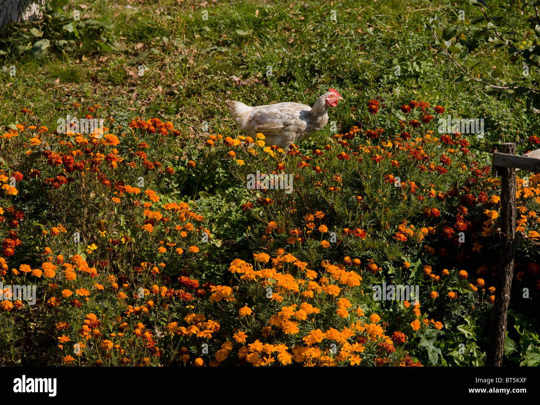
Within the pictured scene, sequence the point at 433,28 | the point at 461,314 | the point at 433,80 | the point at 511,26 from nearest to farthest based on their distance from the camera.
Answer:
the point at 433,28 < the point at 461,314 < the point at 433,80 < the point at 511,26

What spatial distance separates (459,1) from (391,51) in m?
2.32

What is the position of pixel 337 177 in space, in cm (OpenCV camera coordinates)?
(58, -22, 452)

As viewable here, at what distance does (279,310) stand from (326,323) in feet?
1.02

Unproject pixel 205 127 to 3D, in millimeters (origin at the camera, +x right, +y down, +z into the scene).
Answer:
(-785, -921, 6468)

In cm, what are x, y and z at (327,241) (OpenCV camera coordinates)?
(44, 30, 401)

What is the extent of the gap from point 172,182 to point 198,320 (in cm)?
240

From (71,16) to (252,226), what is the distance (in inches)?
191

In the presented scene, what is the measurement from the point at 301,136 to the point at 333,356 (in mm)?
3189

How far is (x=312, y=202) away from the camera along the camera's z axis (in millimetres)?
4559

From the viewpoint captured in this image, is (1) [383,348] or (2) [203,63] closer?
(1) [383,348]

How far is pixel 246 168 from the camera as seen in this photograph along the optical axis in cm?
508

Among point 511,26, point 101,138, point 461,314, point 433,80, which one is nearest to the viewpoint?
point 461,314

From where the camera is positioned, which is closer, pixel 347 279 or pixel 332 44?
pixel 347 279

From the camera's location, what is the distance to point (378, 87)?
277 inches

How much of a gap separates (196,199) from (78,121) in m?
1.93

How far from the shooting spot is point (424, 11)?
8681 millimetres

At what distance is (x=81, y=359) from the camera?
3509 mm

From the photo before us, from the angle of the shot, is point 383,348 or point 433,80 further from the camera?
point 433,80

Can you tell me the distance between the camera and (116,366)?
3187mm

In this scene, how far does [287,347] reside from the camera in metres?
3.09

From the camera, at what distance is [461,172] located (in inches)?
195

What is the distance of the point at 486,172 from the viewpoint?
4.54m
